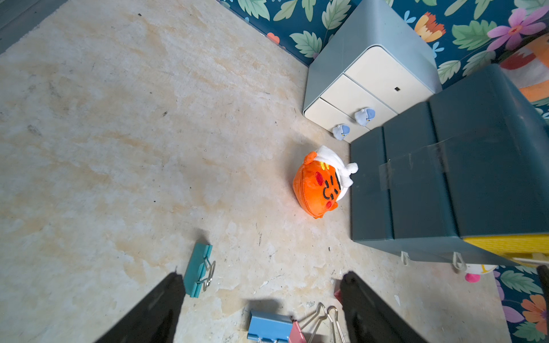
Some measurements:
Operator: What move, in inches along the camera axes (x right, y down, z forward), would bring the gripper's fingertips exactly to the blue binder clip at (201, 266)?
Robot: [-2.9, 1.9, 4.7]
